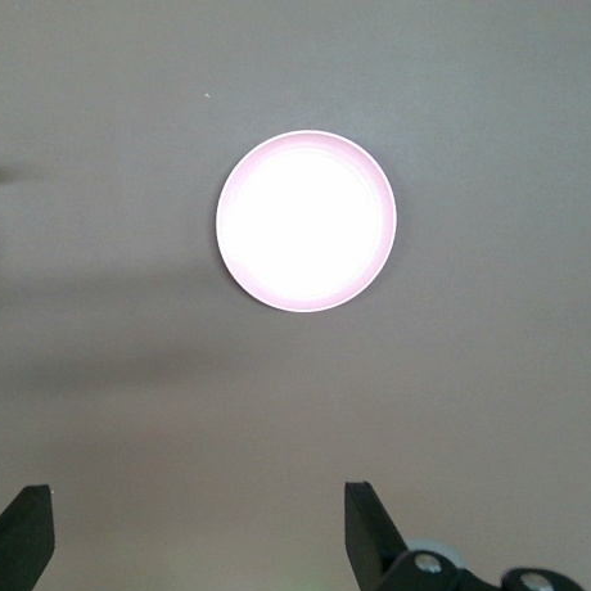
Input: What's the camera's distance to the pink plate at pixel (x=306, y=221)?
Output: 55.9 centimeters.
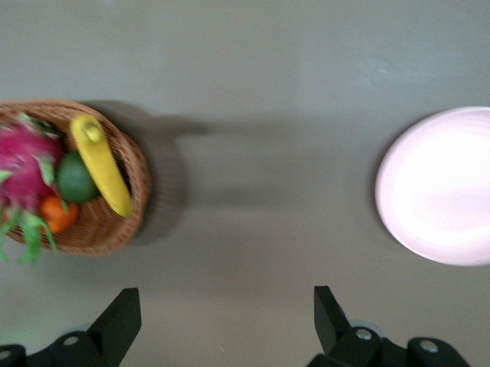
Input: What's the camera's distance to the basket at pixel (x=135, y=171)?
Output: 41.8 centimeters.
